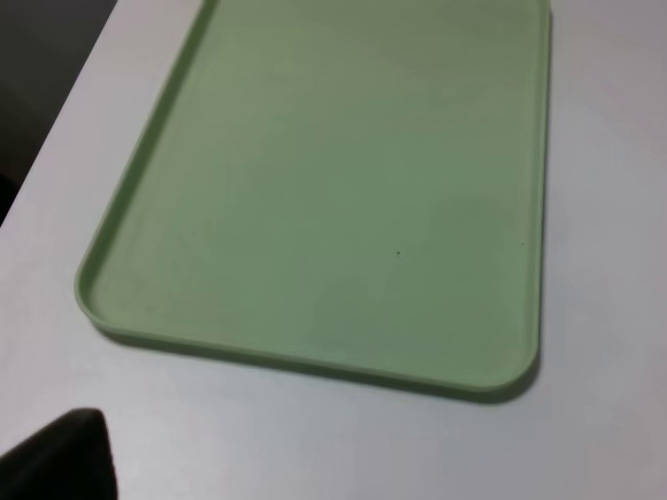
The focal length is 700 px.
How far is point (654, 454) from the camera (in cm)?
37.1
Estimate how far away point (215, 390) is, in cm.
37.8
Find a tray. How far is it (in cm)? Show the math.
Position in the image: (326, 207)
Endpoints: (119, 186), (542, 201)
Apparent span = sqrt((542 - 119)^2 + (201 - 186)^2) = 423 px
True span ≈ 27.1 cm
Distance from the camera = focal length * true span / apparent span = 700 * 27.1 / 423 = 44.8 cm
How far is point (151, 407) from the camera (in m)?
0.372
